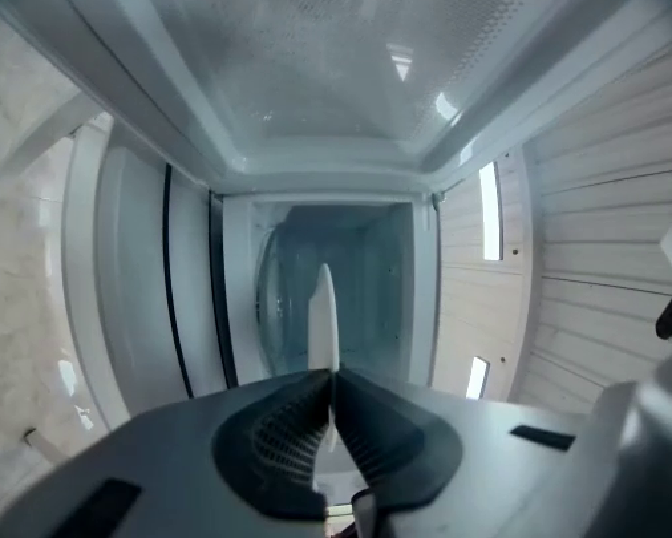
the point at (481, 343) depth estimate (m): 1.97
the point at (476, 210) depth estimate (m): 2.03
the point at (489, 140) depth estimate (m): 0.11
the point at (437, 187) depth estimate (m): 0.19
